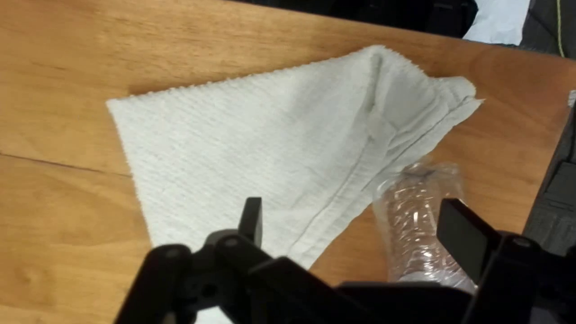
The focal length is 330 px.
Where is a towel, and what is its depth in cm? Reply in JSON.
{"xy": [256, 157], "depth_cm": 24.7}
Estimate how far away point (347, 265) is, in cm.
29.2
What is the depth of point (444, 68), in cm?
24.3
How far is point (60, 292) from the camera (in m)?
0.309
